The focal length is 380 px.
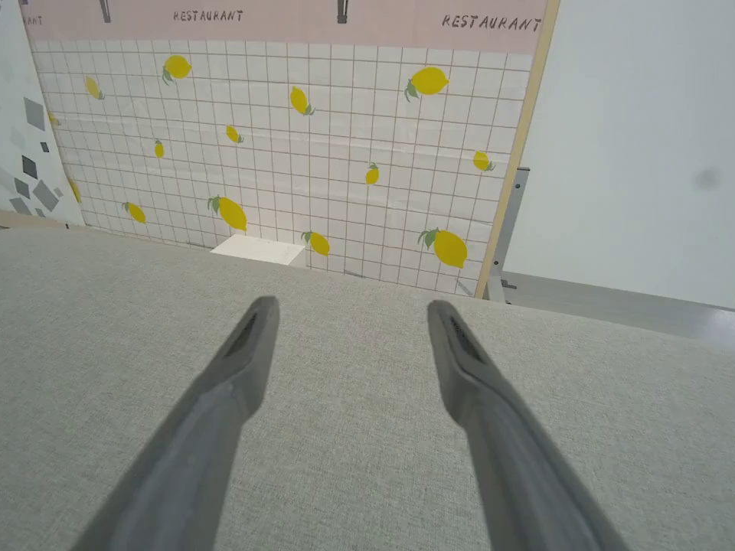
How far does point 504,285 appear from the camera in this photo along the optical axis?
43.53 inches

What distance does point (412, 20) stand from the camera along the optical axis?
711mm

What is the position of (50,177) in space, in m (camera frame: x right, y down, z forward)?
(-0.986, -0.305, 1.080)

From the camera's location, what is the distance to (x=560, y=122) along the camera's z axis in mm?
883

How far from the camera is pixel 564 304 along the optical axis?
1.08 meters

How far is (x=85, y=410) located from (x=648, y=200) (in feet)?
3.69

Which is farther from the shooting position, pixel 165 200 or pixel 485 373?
pixel 165 200

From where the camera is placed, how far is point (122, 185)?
3.409 ft

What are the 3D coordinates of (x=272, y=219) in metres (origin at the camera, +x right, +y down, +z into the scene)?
(-0.252, -0.149, 0.982)

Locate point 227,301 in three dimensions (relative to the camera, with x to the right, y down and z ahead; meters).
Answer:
(-0.144, 0.027, 0.379)

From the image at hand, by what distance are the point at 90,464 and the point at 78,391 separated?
0.07 metres

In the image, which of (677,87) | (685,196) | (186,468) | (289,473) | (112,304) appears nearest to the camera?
(186,468)

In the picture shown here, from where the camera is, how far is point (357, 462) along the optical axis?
236 mm

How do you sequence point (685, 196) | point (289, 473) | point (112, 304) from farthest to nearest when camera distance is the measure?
point (685, 196) → point (112, 304) → point (289, 473)

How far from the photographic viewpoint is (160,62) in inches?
33.21

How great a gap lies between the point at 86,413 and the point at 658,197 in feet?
3.72

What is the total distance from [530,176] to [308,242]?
0.58m

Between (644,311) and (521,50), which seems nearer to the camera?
(521,50)

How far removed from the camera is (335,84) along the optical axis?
0.79m

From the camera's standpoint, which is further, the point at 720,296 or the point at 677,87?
the point at 720,296

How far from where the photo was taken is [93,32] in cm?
84.0

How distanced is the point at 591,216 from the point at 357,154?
601 millimetres

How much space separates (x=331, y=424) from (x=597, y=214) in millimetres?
948
